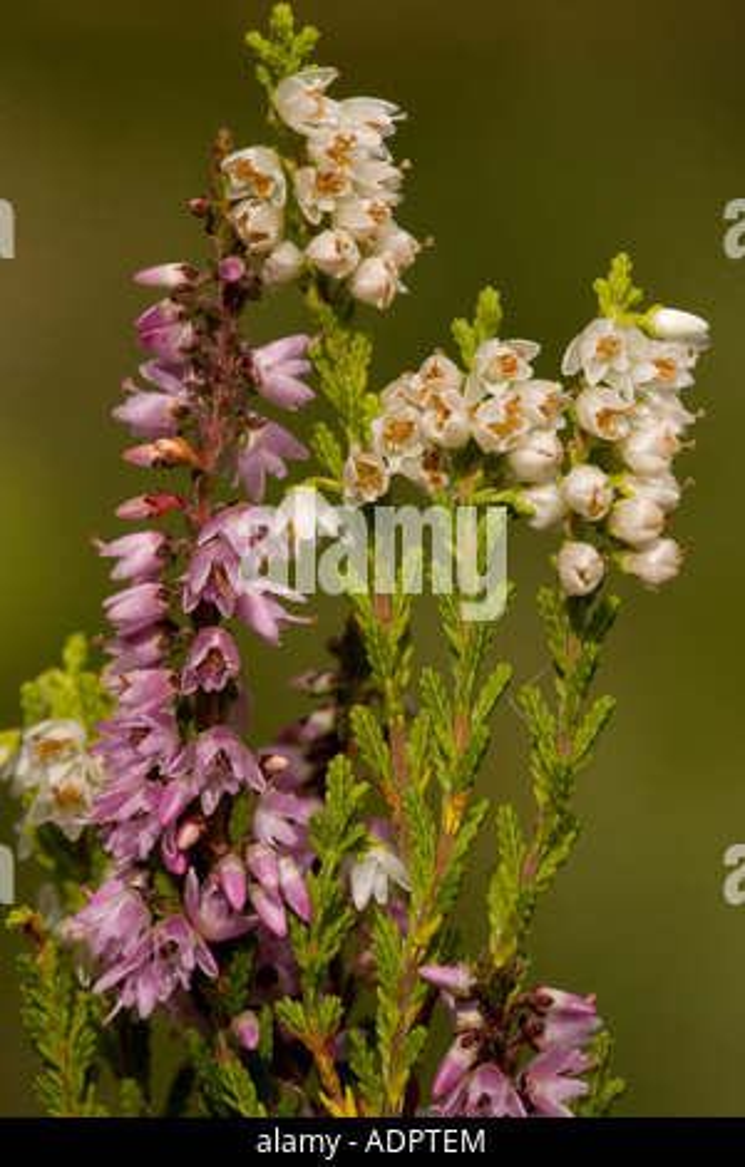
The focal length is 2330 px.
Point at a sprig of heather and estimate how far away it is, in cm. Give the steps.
Pixel: (194, 646)
Endpoints: (172, 1011), (224, 132)
Apparent size = sqrt((224 - 172)**2 + (1011 - 132)**2) = 881 px
True size ~ 5.8 cm
Distance = focal length * true size / apparent size = 2330 * 5.8 / 881 = 15.3 cm
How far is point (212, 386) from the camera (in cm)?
15.5
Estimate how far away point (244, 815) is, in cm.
15.4
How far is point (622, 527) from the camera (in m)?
0.158
